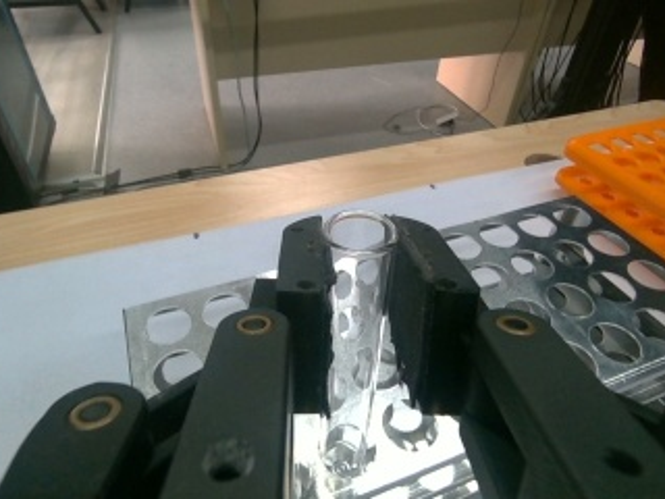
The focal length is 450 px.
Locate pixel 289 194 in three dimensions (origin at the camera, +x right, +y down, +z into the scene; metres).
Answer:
(-0.039, -0.049, 0.405)

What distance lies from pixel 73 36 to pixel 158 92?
1.16 m

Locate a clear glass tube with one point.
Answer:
[358,312]

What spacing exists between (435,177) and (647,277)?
23.9 cm

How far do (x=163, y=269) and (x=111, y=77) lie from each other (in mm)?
2359

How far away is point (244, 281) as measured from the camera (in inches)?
7.84

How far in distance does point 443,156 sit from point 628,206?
0.17m

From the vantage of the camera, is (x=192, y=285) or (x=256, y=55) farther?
(x=256, y=55)

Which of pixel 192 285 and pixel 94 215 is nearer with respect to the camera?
pixel 192 285

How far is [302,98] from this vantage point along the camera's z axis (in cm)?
203.2

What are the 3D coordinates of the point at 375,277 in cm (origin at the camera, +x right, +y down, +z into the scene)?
(0.9, 0.6, 10.1)

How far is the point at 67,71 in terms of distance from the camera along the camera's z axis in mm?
2291

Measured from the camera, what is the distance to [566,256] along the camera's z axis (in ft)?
0.72

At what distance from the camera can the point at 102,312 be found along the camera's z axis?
27.6 cm

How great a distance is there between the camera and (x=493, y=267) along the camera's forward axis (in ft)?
0.69

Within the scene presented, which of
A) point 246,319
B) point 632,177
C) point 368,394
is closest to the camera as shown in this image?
point 246,319

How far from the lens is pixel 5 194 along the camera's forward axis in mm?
1196

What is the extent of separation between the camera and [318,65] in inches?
56.88
